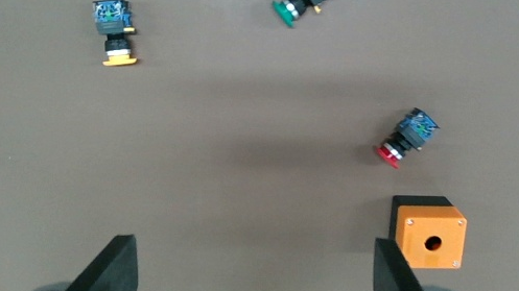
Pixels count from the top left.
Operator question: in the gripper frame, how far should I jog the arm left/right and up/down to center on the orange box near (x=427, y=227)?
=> Right 19.2 centimeters / down 14.0 centimeters.
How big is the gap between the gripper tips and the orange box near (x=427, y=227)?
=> About 40.3 centimeters.
